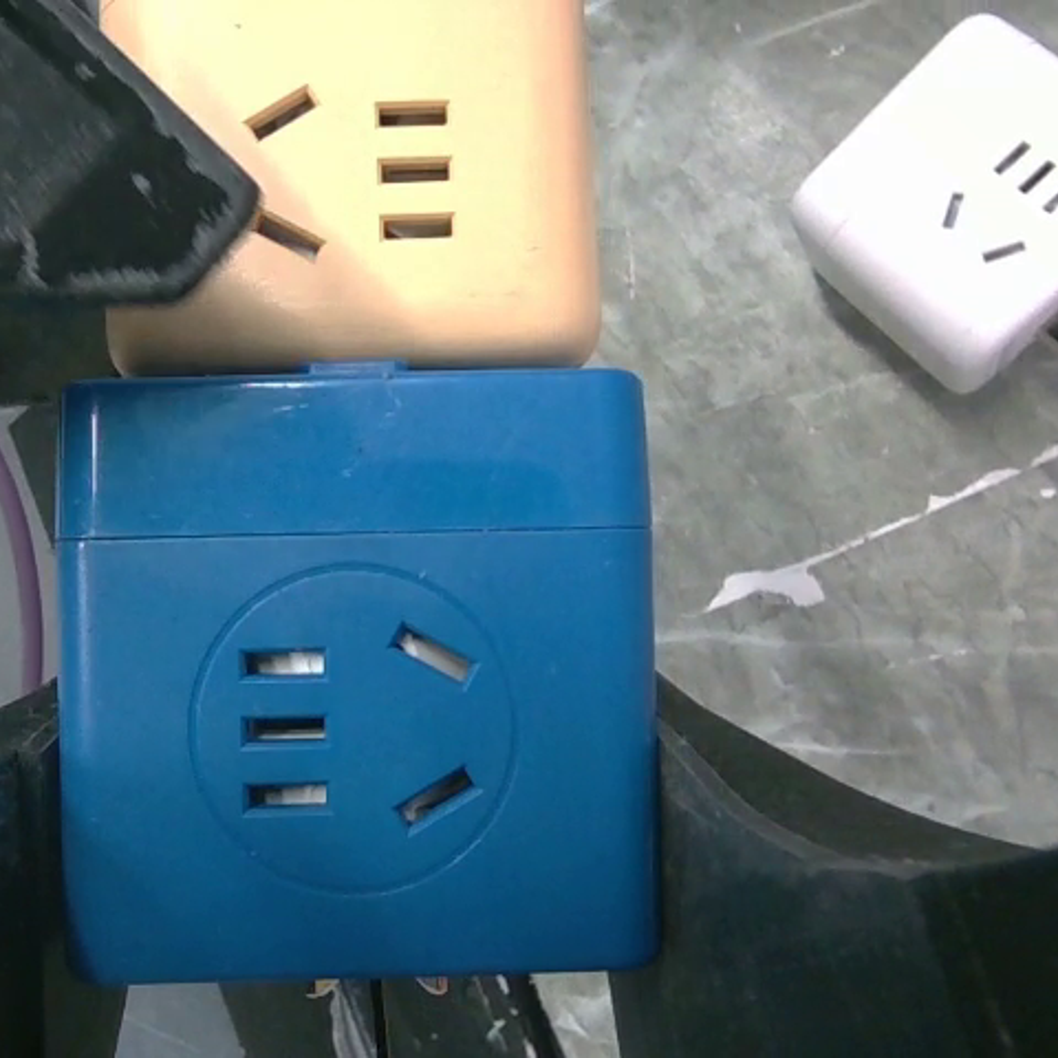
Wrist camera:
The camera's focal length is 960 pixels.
Prompt: Starting at the blue cube at 360,638 in the picture, would you move down or up to reach the white cube socket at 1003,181?
Response: Up

Prompt: For the blue cube at 360,638 to end up at the white cube socket, does it shift right or left?
Response: Right

Prompt: With the blue cube at 360,638 as the destination, does the white cube socket travel closer to the camera or farther from the camera?
Response: Closer

Prompt: At a 2.4 centimetres opening, is the blue cube at 360,638 narrow enough for the gripper fingers? Return a boolean.
Response: False

